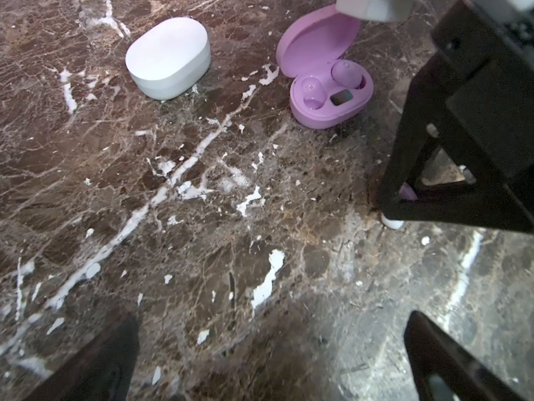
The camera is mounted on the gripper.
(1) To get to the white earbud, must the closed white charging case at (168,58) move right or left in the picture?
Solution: Right.
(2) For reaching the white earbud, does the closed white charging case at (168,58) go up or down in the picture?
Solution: Down.
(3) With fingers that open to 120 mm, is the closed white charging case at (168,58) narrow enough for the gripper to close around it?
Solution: Yes.
